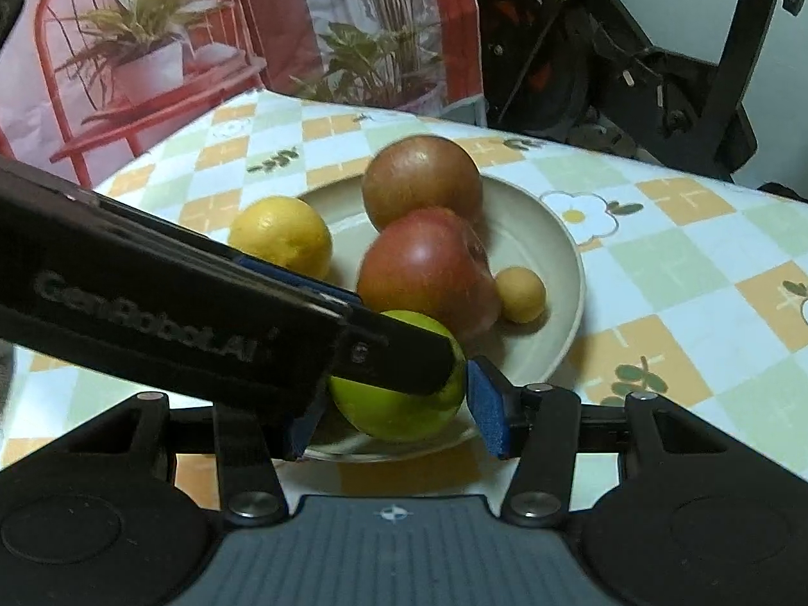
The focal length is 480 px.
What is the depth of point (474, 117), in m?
1.162
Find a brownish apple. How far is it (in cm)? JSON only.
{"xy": [420, 183], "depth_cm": 23.5}
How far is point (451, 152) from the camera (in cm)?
24.3
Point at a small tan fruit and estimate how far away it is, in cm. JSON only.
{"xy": [519, 295], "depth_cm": 20.7}
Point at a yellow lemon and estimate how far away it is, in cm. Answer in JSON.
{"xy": [282, 234], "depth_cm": 22.4}
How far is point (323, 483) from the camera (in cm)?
17.8
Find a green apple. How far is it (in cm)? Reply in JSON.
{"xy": [397, 407], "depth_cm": 13.2}
